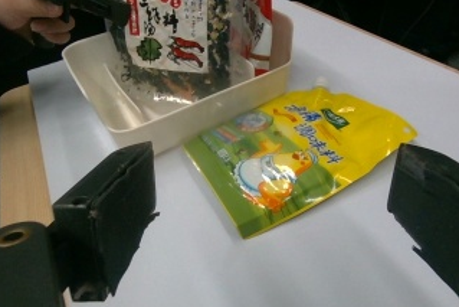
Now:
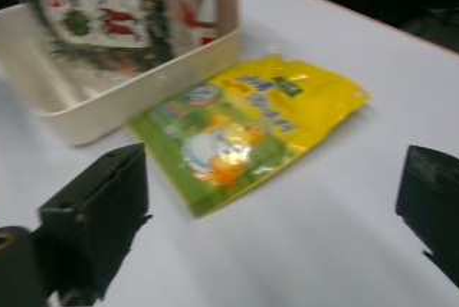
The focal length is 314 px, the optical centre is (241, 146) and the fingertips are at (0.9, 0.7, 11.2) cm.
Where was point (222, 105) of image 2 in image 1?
[272, 133]
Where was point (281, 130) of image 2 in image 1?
[328, 161]
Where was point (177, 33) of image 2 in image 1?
[236, 62]
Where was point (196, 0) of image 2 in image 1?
[254, 35]
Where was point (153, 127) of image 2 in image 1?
[207, 149]
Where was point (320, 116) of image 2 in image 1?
[367, 149]
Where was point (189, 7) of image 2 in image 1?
[247, 41]
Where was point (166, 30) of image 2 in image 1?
[226, 58]
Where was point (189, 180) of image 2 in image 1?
[238, 203]
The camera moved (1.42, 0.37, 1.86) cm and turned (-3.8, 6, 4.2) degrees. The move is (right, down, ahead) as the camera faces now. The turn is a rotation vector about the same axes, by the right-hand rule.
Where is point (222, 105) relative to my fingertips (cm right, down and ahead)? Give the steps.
Match in image 1: (272, 133)
Lens distortion: small
Without the rotation = (272, 133) rotated by (3.8, -6, -4.2) degrees = (237, 111)
Shift in x = 237 − 222 = 15 px
Pixels from centre = 237 − 241 = -4 px
Depth = (focal length × move right − pixels from centre × move ahead) ÷ shift = (314 × 1.42 − (-4) × 1.86) ÷ 15 = (445.88 − (-7.44)) ÷ 15 = 453.32 ÷ 15 = 30.2 cm
Right of the camera = (x − centre x) × depth ÷ focal length = (222 − 241) × 30.2 ÷ 314 = -1.8 cm
Down from the camera = (y − centre y) × depth ÷ focal length = (105 − 146) × 30.2 ÷ 314 = -3.9 cm
Offset = (right, down, depth) − fingertips = (-1.8, -3.9, 30.2) − (0.9, 0.7, 11.2) = (-2.7, -4.6, 19.0) cm
Between the fingers? no
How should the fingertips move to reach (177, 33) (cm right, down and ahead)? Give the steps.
Match in image 1: (236, 62)
Lens distortion: small
Without the rotation = (236, 62) rotated by (3.8, -6, -4.2) degrees = (195, 40)
Shift in x = 195 − 177 = 18 px
Pixels from centre = 195 − 241 = -46 px
Depth = (focal length × move right − pixels from centre × move ahead) ÷ shift = (314 × 1.42 − (-46) × 1.86) ÷ 18 = (445.88 − (-85.56)) ÷ 18 = 531.44 ÷ 18 = 29.5 cm
Right of the camera = (x − centre x) × depth ÷ focal length = (177 − 241) × 29.5 ÷ 314 = -6.0 cm
Down from the camera = (y − centre y) × depth ÷ focal length = (33 − 146) × 29.5 ÷ 314 = -10.6 cm
Offset = (right, down, depth) − fingertips = (-6.0, -10.6, 29.5) − (0.9, 0.7, 11.2) = (-6.9, -11.3, 18.3) cm
Between the fingers? no
